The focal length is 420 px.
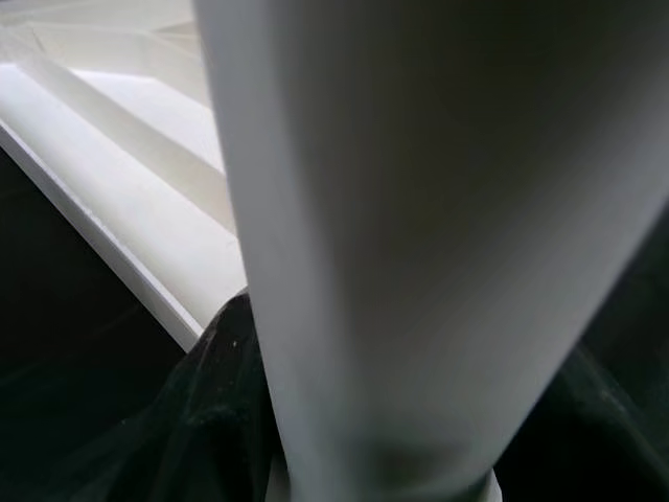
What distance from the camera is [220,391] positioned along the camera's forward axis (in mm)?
59

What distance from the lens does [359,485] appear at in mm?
61

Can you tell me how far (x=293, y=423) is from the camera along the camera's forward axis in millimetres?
63

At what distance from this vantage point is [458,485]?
6.2cm

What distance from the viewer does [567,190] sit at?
5.2cm

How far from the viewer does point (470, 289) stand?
0.054 metres

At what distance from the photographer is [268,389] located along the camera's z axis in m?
0.063

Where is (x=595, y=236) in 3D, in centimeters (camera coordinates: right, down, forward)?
(3.9, -0.1, 6.3)

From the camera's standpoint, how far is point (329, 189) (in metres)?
0.050

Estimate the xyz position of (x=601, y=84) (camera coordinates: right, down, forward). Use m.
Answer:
(0.029, -0.018, 0.046)

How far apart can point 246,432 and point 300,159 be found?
0.037m

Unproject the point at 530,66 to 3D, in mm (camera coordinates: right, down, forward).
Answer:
(20, -18, 43)

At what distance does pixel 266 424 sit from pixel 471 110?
5.0cm

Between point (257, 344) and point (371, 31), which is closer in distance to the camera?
point (371, 31)

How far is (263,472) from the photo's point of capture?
0.063 metres

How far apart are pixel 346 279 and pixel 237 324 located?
0.077 feet

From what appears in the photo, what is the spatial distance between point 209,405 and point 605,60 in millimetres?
64
